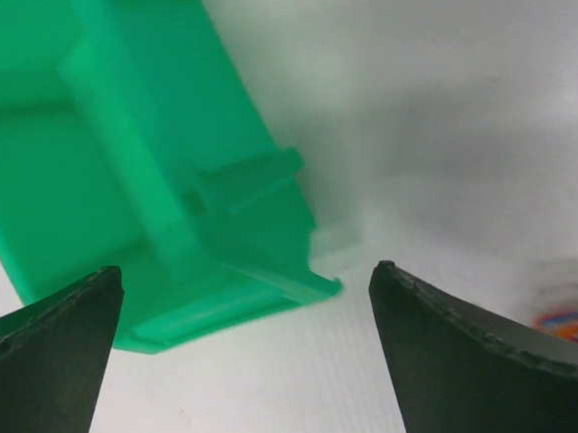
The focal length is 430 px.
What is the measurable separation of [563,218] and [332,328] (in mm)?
108

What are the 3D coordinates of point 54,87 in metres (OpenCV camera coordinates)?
(-0.133, -0.073, 0.228)

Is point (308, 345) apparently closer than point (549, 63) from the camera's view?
No

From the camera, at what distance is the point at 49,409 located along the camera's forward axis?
90mm

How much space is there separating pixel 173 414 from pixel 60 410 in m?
0.212

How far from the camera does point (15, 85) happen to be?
20.9 centimetres

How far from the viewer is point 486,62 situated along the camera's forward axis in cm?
15.8

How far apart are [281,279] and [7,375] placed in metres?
0.099

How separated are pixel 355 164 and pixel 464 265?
61 mm

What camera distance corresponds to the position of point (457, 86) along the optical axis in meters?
0.163

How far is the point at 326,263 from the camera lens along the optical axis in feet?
0.675

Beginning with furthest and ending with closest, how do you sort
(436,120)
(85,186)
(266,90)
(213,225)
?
1. (85,186)
2. (266,90)
3. (436,120)
4. (213,225)

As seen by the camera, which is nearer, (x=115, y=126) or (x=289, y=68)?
(x=289, y=68)

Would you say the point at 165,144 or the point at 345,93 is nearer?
the point at 165,144

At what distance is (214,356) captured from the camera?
0.832 ft

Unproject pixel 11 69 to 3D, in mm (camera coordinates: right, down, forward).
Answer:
(-145, -77, 208)

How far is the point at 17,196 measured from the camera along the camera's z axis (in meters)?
0.191

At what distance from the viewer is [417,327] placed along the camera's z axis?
0.113 metres

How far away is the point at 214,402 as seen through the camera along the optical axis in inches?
10.44

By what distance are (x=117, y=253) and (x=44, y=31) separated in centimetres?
11.7

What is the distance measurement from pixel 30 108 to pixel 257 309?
0.523ft

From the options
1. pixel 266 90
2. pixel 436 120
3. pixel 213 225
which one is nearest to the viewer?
pixel 213 225

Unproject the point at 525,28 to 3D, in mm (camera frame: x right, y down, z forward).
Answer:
(78, -63, 151)
